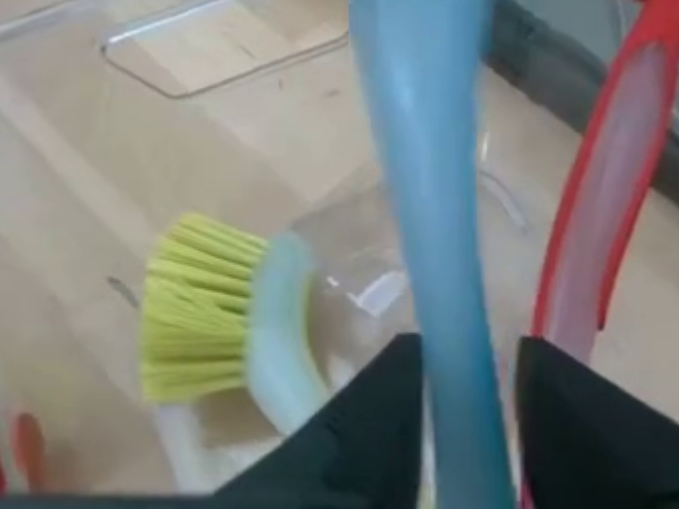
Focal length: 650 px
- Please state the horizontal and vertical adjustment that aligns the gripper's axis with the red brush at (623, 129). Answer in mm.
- 35 mm right / 34 mm up
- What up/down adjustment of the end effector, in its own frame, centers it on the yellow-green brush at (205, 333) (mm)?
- 30 mm down
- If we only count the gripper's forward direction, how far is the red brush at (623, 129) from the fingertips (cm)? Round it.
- about 4 cm
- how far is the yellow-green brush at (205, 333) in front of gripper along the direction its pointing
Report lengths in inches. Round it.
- about 3 in
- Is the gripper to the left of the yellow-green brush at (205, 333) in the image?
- no
